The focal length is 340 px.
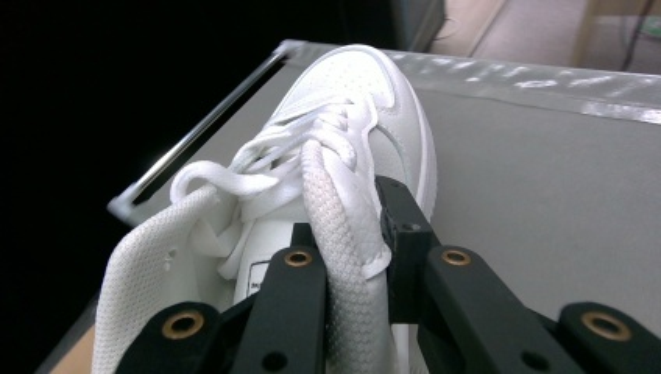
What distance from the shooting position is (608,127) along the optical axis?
21.5 cm

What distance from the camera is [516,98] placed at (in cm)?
25.0

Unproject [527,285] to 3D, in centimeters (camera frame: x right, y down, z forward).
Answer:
(10.2, 5.1, 17.3)

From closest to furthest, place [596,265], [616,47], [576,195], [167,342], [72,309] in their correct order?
[167,342]
[596,265]
[576,195]
[72,309]
[616,47]

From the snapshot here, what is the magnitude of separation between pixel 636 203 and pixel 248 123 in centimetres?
29.9

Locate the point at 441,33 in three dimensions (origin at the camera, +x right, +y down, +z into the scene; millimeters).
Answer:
(576, -786, 1731)

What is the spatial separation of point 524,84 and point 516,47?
154.6 centimetres

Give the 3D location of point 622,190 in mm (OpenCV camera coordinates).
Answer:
(164, 2, 188)

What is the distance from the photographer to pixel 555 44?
4.765ft

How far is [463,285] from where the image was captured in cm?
6.3

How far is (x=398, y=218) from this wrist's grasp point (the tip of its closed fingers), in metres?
0.031

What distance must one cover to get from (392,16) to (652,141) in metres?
1.145

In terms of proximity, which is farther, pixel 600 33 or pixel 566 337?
pixel 600 33

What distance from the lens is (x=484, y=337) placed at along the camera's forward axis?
2.01 inches

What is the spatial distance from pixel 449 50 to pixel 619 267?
1.680 m

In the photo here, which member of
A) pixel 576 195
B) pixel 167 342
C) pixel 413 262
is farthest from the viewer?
pixel 576 195

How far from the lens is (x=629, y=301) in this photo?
0.157 meters

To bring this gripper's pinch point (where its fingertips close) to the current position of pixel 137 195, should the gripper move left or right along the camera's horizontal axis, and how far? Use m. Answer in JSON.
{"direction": "left", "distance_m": 0.190}

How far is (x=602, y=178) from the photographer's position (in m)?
0.195

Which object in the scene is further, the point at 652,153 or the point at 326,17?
the point at 326,17

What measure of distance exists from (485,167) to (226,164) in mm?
215

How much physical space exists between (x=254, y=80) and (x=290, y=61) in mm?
46

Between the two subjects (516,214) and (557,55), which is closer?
(516,214)

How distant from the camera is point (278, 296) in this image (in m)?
0.061

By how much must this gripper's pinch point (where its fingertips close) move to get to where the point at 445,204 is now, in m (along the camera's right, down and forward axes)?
(0.065, 0.005, 0.104)

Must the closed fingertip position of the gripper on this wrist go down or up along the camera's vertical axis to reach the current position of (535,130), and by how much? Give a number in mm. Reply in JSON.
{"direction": "up", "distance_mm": 45}

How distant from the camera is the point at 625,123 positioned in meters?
0.213
